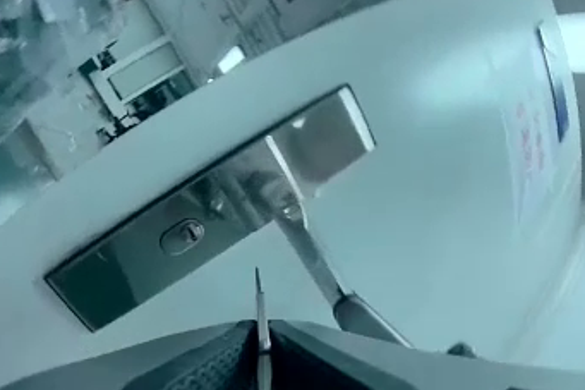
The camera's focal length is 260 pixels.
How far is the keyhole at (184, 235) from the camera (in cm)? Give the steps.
Real size ≈ 4.1 cm
Endpoints: (164, 251), (201, 223)
Apparent size = √((201 − 164)² + (251 − 223)²) = 46 px
Distance from the camera = focal length × real size / apparent size = 260 × 4.1 / 46 = 23.2 cm
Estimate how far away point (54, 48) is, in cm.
59.8
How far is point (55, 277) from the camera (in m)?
0.188
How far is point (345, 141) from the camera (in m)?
0.250
